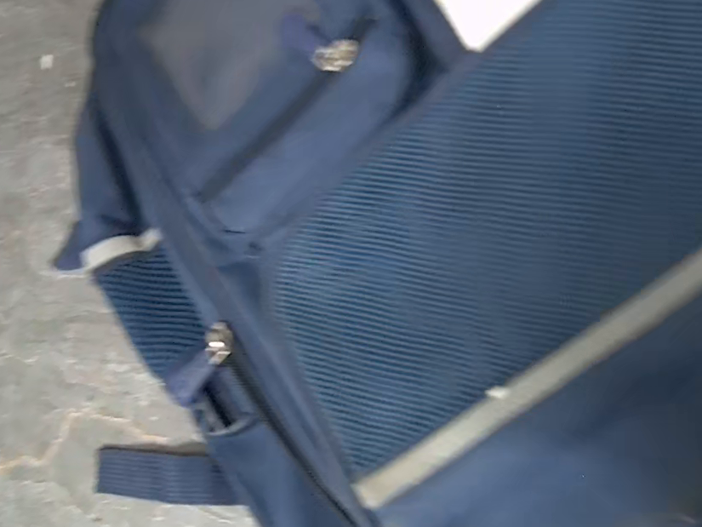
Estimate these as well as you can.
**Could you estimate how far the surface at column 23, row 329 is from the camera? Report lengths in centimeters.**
40.1 centimeters

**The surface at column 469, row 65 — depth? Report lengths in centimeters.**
21.9 centimeters

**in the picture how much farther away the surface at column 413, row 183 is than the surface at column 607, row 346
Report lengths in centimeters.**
4.5 centimeters

